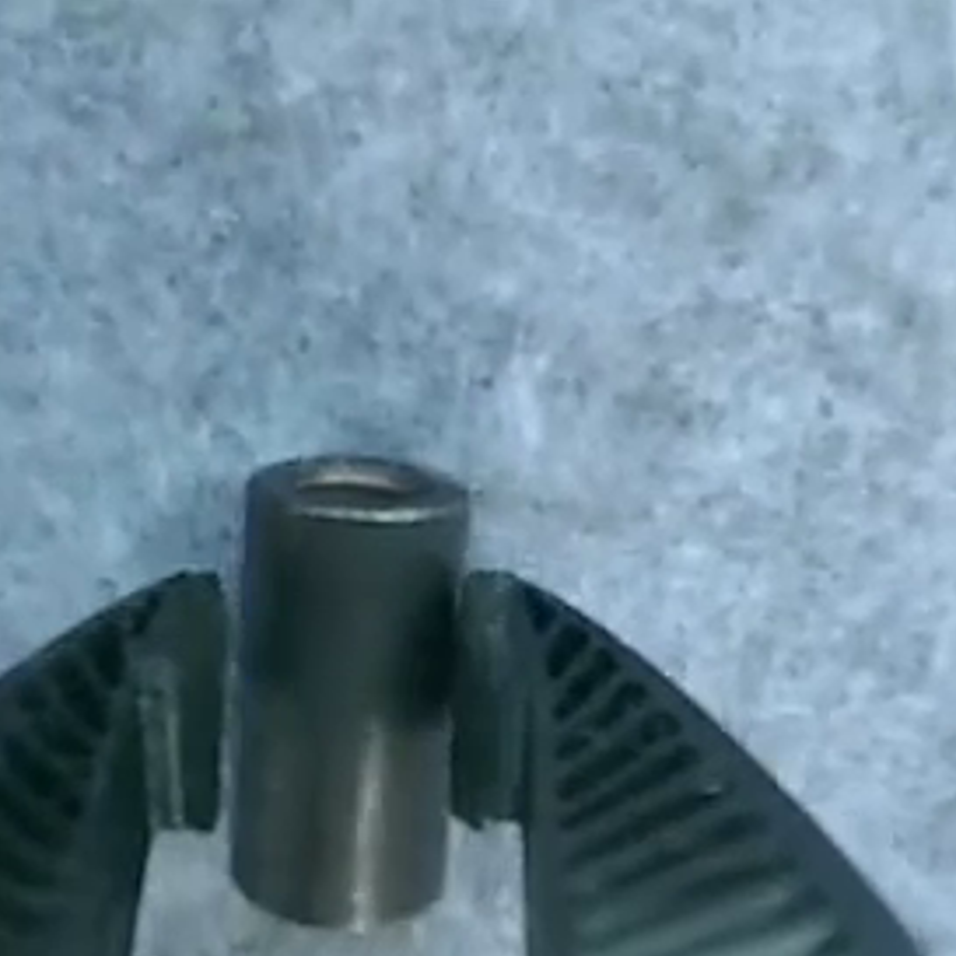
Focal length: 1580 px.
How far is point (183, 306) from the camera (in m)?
0.130
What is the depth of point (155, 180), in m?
0.128
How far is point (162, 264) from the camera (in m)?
0.130
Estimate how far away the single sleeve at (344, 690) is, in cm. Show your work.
Actual size ≈ 3.6 cm
Endpoints: (328, 927), (360, 455)
Apparent size = √((360 - 328)² + (927 - 455)²) = 473 px
Distance = focal length × actual size / apparent size = 1580 × 3.6 / 473 = 12.0 cm
